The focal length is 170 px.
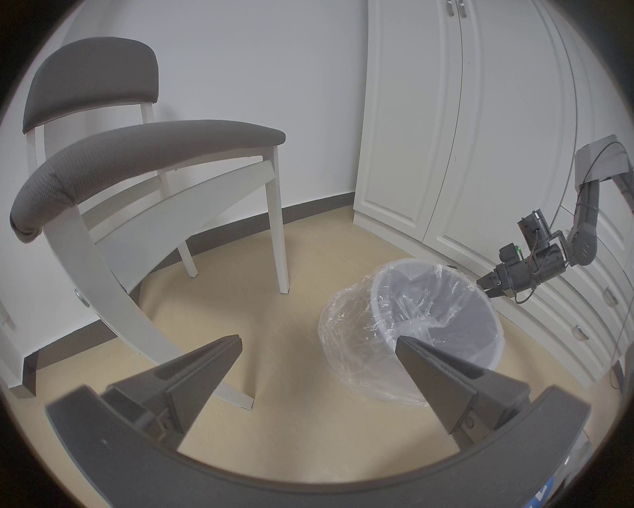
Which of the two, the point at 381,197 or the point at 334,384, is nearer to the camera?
the point at 334,384

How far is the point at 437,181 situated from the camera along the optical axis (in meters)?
0.51

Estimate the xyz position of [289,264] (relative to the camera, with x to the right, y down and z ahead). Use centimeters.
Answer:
(-10.5, 3.6, 64.8)

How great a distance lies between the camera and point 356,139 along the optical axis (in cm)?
89.6

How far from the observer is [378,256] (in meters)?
0.71

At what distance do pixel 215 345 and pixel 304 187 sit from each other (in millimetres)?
891

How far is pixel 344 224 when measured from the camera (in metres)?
0.93

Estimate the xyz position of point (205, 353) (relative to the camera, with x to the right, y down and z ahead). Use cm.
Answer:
(-5.3, 4.7, 6.5)

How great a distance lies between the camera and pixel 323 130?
0.74 m

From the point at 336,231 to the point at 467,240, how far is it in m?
0.59

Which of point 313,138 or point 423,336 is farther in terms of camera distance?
point 313,138

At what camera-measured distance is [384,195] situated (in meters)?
0.71

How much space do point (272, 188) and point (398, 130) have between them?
0.57 m

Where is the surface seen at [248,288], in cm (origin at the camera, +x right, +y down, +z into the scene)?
(-22.7, 11.1, 54.1)

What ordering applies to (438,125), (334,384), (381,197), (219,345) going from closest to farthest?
1. (219,345)
2. (334,384)
3. (438,125)
4. (381,197)

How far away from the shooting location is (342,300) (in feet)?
0.93

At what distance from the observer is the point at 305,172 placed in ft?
2.70

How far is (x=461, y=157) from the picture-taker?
1.331 feet

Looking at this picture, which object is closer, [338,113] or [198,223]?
[198,223]

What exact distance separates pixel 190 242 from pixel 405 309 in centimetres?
80.1

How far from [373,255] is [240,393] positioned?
25.75 inches

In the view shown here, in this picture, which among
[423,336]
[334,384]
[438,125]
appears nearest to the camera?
[423,336]

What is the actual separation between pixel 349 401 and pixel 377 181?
80.1 cm
